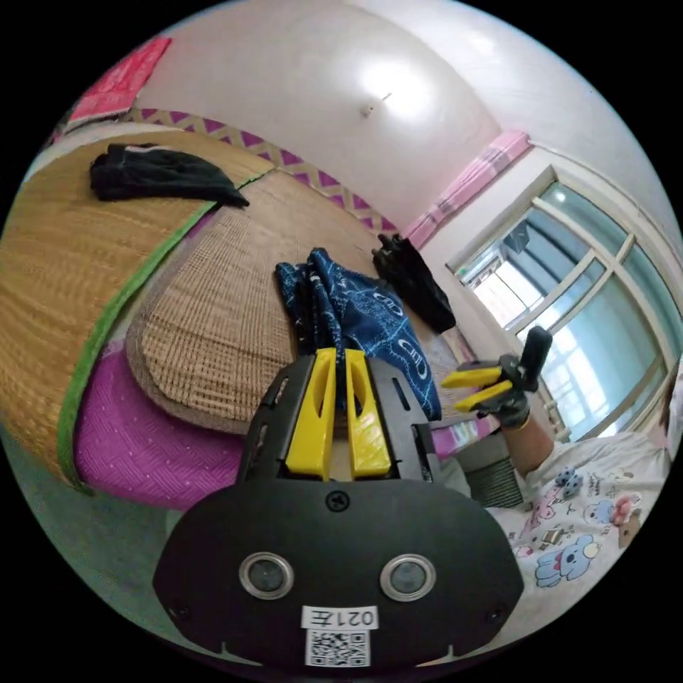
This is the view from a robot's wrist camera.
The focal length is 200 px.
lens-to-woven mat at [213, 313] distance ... 8.6 in
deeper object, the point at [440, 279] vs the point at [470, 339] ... the point at [440, 279]
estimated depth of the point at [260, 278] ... 12.6 in
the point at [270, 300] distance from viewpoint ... 12.0 in
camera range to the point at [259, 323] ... 10.4 in
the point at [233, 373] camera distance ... 7.7 in
